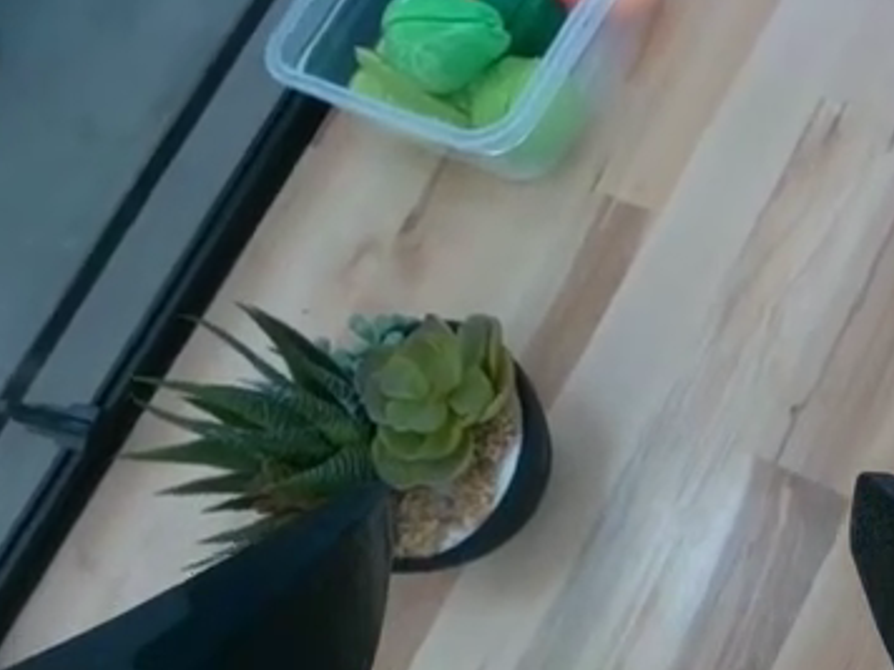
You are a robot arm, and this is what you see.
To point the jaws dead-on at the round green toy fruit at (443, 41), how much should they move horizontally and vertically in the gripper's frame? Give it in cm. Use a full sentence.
It's 5.7 cm to the left and 7.1 cm up in the gripper's frame.
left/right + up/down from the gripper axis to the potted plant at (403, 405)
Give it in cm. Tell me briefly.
Shift 6.3 cm to the left and 6.0 cm down.
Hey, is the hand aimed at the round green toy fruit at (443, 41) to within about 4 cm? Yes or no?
No.
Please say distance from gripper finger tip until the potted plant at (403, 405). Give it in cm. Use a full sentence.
The separation between the fingertips and the potted plant at (403, 405) measures 20.5 cm.
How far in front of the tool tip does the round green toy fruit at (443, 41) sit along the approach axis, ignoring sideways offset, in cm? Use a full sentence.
The approach-axis offset between the TCP and the round green toy fruit at (443, 41) is 30.2 cm.
